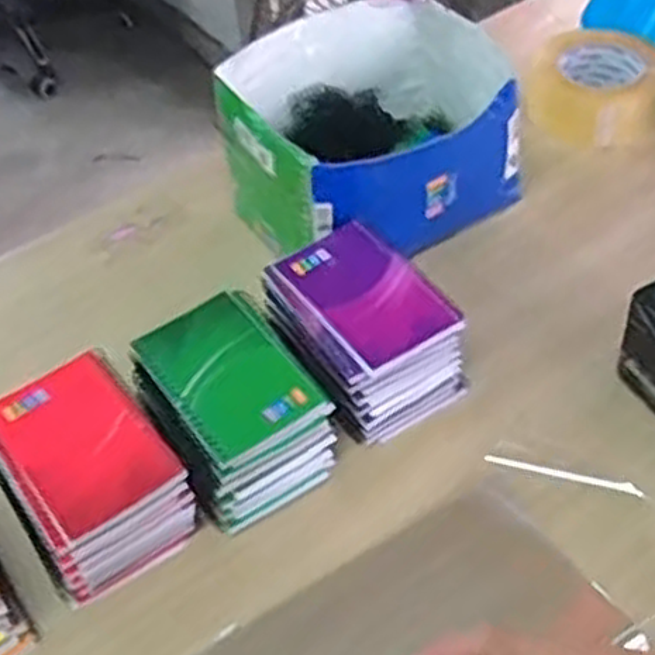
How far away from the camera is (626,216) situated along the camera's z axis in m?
0.931

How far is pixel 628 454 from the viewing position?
724 millimetres

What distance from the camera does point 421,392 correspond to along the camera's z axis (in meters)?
0.733

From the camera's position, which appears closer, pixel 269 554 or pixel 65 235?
pixel 269 554

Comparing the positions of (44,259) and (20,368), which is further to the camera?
(44,259)

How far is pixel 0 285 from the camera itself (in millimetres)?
920

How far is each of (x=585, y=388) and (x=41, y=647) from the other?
0.446 meters

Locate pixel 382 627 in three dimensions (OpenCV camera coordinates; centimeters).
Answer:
(3.7, 20.2, 65.4)

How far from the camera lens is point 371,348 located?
2.330 feet

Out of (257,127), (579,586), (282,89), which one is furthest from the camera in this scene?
(282,89)

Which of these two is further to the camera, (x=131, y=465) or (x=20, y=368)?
(x=20, y=368)

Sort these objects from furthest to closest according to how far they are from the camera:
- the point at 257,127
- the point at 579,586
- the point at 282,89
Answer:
1. the point at 282,89
2. the point at 257,127
3. the point at 579,586

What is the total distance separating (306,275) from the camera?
0.763 m

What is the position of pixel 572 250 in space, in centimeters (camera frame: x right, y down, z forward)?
(22.8, -7.2, 88.7)

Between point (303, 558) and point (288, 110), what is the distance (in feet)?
1.449

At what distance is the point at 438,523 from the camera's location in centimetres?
67.2

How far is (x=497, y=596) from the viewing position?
659 millimetres

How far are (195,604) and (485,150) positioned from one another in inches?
17.13

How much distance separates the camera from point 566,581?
2.155 feet

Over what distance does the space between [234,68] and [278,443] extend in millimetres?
405

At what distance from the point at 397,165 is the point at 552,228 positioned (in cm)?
20.5

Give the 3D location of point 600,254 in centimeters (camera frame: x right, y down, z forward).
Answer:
(25.3, -6.8, 88.2)

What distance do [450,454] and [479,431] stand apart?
1.15 inches
